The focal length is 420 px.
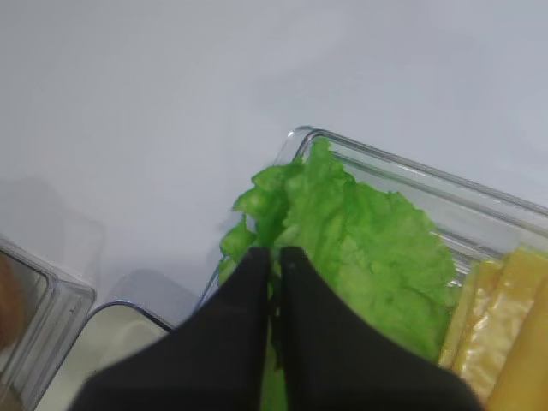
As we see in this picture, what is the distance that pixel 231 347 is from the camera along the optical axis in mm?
66

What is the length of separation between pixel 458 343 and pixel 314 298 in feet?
0.47

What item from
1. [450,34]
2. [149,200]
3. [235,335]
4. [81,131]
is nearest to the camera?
[235,335]

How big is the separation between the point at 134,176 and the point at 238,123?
91mm

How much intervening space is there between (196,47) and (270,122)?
0.10 m

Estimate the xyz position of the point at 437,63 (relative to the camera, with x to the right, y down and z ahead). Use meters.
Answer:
(0.107, -0.085, 0.279)

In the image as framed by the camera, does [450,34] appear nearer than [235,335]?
No

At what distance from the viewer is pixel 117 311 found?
273 mm

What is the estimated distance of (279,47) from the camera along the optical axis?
1.049ft

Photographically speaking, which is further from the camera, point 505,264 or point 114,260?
point 114,260

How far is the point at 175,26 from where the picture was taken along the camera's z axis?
35.8 centimetres

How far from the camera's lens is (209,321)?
77 mm

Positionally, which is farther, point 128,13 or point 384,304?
point 128,13

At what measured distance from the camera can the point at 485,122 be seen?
258 mm

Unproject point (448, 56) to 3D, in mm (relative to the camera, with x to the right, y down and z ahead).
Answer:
(114, -90, 279)

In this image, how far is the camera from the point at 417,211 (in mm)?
222

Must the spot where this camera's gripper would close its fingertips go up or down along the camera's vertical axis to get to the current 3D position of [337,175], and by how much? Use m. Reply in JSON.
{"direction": "up", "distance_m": 0.034}

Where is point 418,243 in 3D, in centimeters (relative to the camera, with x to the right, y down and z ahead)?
(7.4, 2.7, 21.8)

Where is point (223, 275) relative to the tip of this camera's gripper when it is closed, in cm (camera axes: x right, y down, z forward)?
(-2.3, 1.1, 6.0)

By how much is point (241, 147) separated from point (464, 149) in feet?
0.48

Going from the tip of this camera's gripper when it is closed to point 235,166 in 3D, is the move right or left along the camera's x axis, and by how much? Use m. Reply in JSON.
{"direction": "left", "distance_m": 0.029}

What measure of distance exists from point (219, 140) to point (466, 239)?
17.8 cm

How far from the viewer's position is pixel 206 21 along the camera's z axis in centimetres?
34.9

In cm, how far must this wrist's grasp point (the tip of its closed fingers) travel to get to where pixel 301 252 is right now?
1.5

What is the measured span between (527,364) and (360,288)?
78 mm

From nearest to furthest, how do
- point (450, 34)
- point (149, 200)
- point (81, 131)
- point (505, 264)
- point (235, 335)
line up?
point (235, 335)
point (505, 264)
point (450, 34)
point (149, 200)
point (81, 131)

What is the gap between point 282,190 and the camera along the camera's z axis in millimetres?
184
